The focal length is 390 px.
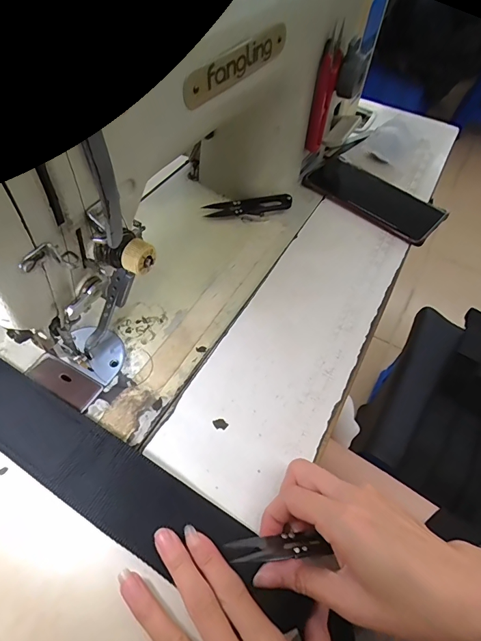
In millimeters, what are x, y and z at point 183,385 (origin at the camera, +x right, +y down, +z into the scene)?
(-47, 54, 319)

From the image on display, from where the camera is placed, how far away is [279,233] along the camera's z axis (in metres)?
0.43

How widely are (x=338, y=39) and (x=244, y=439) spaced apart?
362mm

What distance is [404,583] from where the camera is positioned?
0.20 metres

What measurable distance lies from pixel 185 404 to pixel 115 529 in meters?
0.10

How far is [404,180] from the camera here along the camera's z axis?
0.48 m

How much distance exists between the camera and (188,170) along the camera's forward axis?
48.3 cm

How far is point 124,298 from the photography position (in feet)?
1.05

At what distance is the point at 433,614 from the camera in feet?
0.65

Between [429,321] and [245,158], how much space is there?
0.68 m

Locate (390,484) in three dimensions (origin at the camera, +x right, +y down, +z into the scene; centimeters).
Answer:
(17.9, 19.5, 46.1)

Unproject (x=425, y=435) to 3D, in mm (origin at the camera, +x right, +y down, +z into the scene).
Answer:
(369, 230, 772)

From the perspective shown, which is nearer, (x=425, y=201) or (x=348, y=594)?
(x=348, y=594)

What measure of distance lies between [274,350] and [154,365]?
10.5cm

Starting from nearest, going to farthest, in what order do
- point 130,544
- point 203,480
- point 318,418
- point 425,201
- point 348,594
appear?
point 348,594
point 130,544
point 203,480
point 318,418
point 425,201

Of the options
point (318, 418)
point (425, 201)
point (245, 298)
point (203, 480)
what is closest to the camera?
point (203, 480)

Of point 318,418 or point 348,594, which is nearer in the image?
point 348,594

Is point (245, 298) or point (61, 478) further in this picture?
point (245, 298)

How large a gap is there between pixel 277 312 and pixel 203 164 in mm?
212

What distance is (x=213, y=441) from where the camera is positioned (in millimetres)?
295

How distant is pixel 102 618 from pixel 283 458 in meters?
0.15

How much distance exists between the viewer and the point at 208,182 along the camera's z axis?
0.46 metres

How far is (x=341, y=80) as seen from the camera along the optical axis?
1.254 feet
